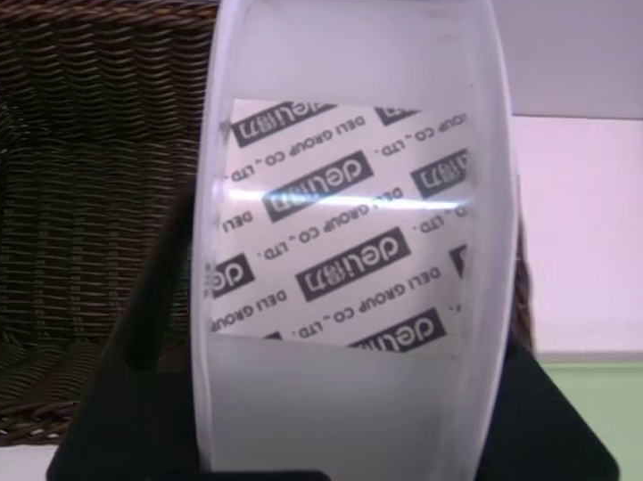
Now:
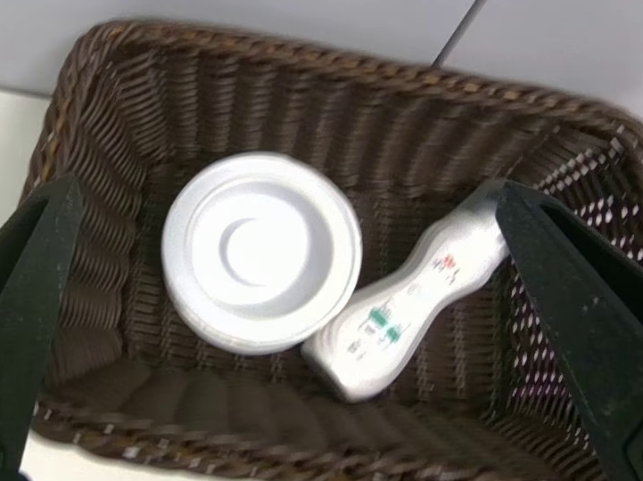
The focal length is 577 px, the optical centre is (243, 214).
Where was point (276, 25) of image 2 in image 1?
out of view
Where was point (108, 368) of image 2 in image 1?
out of view
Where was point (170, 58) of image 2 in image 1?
out of view
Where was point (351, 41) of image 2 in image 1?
out of view
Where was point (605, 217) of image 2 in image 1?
hidden
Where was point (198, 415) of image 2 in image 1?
[48, 386]
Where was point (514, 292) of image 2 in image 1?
hidden
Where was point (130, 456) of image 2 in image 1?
out of view
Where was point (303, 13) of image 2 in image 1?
out of view
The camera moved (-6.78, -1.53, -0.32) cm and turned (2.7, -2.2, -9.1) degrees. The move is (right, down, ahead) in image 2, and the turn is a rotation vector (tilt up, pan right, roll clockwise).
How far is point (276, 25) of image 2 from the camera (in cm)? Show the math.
In image 1: out of view, so can't triangulate
Estimated depth ≈ 28.9 cm
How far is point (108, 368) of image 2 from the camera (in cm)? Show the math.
In image 1: out of view, so can't triangulate
Estimated depth ≈ 29.7 cm
